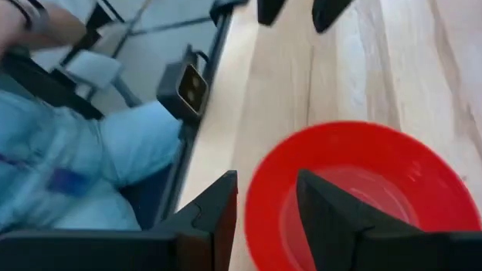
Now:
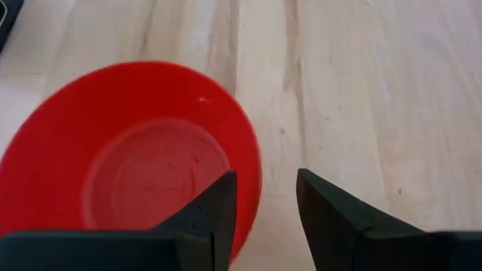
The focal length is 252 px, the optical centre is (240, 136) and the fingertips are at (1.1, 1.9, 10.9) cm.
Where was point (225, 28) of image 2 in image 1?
[379, 83]
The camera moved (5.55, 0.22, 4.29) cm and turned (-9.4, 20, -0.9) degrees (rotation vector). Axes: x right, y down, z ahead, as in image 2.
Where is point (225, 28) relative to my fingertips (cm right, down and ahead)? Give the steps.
Same point in image 1: (379, 83)
Lens distortion: small
With the camera's turn undone = (379, 83) rotated by (9.4, -20, 0.9) degrees = (284, 48)
Disparity in x = 284 − 225 = 59 px
Pixels from centre = 284 − 240 = 44 px
Depth = (focal length × move right − pixels from centre × move ahead) ÷ disparity = (252 × 5.55 − 44 × 4.29) ÷ 59 = (1398.6 − 188.76) ÷ 59 = 1209.84 ÷ 59 = 20.5 cm
Right of the camera = (x − centre x) × depth ÷ focal length = (225 − 240) × 20.5 ÷ 252 = -1.2 cm
Down from the camera = (y − centre y) × depth ÷ focal length = (28 − 136) × 20.5 ÷ 252 = -8.8 cm
Offset = (right, down, depth) − fingertips = (-1.2, -8.8, 20.5) − (1.1, 1.9, 10.9) = (-2.3, -10.7, 9.6) cm
Between the fingers? no
